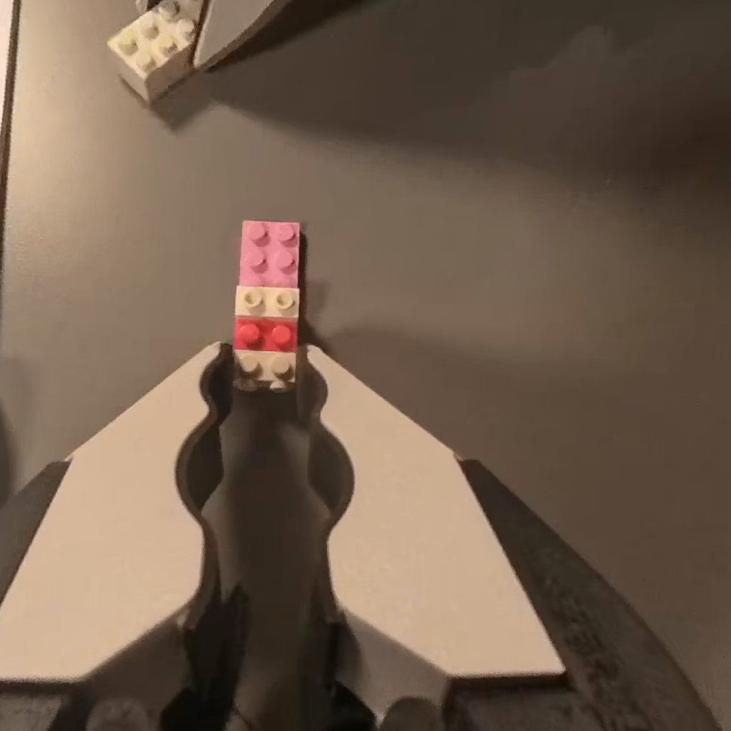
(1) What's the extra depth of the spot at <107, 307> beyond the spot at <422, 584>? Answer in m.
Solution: 0.074
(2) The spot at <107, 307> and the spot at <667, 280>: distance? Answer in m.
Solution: 0.158
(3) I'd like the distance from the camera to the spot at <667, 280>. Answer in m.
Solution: 0.180
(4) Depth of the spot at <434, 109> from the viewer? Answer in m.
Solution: 0.185
